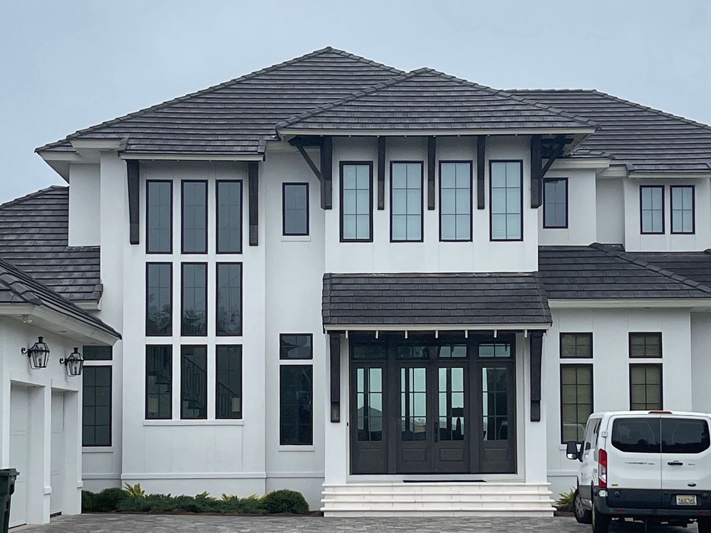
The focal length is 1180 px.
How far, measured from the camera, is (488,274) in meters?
23.8

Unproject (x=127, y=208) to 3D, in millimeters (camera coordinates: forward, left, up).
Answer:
(24967, 4805, 1232)

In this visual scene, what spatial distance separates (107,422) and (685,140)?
14.8 m

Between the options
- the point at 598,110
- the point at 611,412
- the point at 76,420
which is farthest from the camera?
the point at 598,110

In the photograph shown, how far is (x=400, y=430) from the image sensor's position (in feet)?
79.7

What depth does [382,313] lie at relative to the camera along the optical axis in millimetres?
22659

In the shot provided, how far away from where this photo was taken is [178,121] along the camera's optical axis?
25209 mm

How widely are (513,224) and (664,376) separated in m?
4.42

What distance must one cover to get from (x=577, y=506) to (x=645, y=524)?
1.53m

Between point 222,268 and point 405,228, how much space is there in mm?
3994

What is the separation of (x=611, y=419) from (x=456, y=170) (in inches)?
302

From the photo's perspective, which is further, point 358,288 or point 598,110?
point 598,110

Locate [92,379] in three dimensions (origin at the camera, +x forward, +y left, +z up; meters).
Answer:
(24.67, 5.50, -2.37)

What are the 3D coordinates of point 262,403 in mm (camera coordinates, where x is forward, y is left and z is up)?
(24496, 1927, -2852)

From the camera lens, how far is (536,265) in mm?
23755

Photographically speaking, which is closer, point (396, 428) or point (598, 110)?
point (396, 428)

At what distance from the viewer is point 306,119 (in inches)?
920

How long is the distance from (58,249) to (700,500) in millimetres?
14775

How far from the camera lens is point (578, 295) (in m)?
23.9

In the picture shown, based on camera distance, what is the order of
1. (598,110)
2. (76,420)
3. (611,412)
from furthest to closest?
1. (598,110)
2. (76,420)
3. (611,412)

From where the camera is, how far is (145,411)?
962 inches

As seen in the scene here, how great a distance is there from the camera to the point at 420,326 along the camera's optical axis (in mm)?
22444

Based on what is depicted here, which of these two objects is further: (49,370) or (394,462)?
(394,462)
